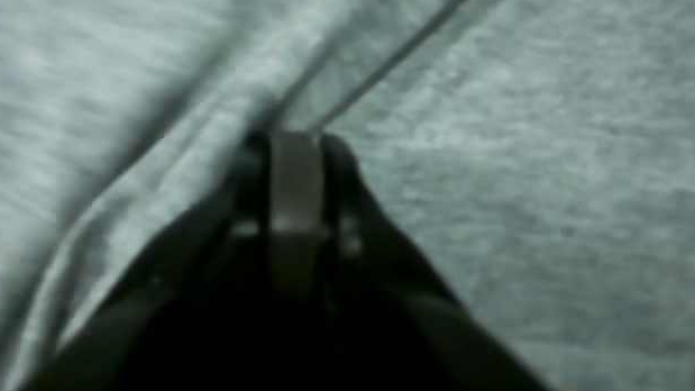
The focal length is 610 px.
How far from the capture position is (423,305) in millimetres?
79

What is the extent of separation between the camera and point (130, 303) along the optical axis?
7.6cm

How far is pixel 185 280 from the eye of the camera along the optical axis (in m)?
0.082

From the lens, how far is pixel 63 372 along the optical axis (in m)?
0.064
